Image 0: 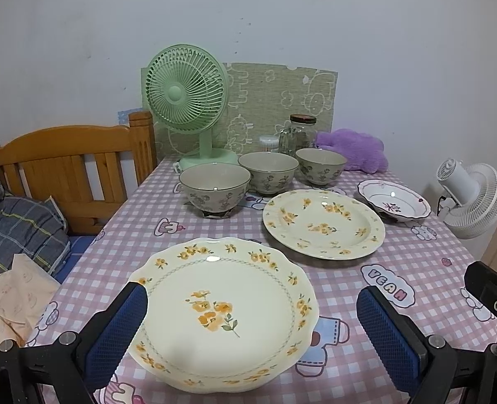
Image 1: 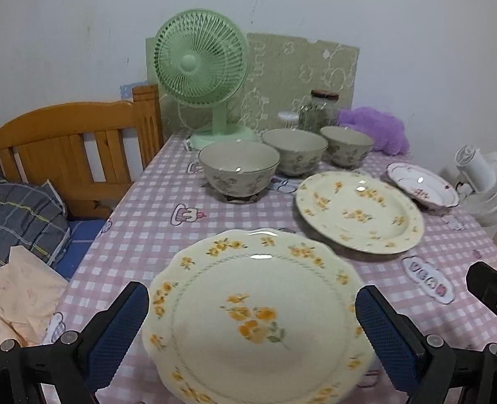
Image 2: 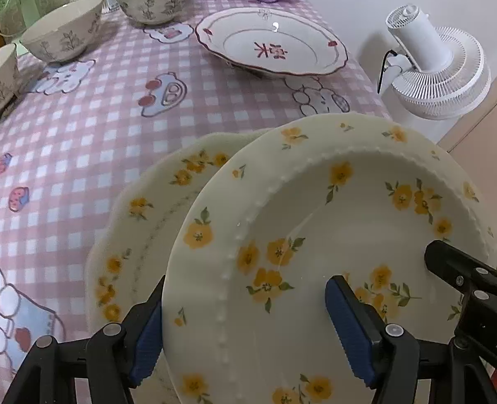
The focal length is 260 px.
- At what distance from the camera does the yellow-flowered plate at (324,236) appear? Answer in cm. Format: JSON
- {"result_cm": 12.6}
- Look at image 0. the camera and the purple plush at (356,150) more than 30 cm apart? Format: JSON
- {"result": true}
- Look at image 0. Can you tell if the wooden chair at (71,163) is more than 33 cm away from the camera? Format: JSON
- {"result": true}
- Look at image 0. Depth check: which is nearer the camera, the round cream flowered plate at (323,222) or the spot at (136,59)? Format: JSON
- {"result": "round cream flowered plate at (323,222)"}
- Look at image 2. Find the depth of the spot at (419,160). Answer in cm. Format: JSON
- {"result_cm": 12.0}
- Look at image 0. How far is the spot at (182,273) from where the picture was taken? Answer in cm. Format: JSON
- {"result_cm": 31.2}
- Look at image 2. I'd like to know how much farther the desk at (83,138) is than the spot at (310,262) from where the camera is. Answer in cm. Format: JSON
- {"result_cm": 7.4}
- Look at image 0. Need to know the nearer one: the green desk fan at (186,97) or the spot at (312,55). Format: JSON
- {"result": "green desk fan at (186,97)"}
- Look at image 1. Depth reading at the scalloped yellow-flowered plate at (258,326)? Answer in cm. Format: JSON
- {"result_cm": 22.3}
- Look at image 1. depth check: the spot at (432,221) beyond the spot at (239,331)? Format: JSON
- {"result": true}
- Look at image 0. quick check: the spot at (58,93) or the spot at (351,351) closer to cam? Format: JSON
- {"result": "spot at (351,351)"}
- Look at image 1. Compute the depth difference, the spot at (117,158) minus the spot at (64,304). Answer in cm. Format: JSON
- {"result_cm": 52.3}
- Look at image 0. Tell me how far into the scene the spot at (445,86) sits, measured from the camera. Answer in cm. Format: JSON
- {"result_cm": 63.4}
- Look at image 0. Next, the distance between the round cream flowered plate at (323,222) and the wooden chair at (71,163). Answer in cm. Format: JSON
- {"result_cm": 88.9}
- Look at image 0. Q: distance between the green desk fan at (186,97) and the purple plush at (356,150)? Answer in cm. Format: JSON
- {"result_cm": 47.8}
